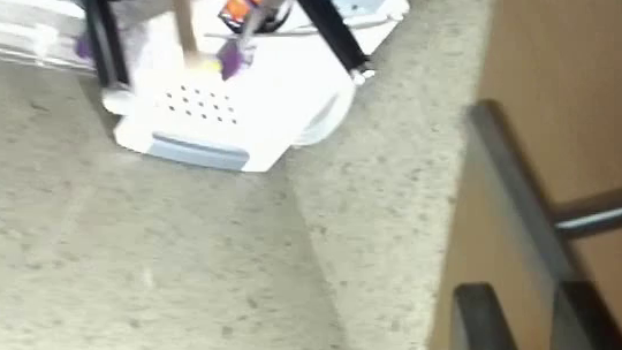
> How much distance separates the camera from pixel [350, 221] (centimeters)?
Approximately 102.4 cm.
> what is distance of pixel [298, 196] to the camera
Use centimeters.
About 110.9 cm from the camera.
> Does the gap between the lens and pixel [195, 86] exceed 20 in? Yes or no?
yes
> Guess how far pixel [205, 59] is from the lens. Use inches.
Close to 41.7 in.
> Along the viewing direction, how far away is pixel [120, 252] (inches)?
It's roughly 35.1 in from the lens.
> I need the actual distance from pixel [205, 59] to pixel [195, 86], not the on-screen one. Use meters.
Roughly 0.043 m in a straight line.
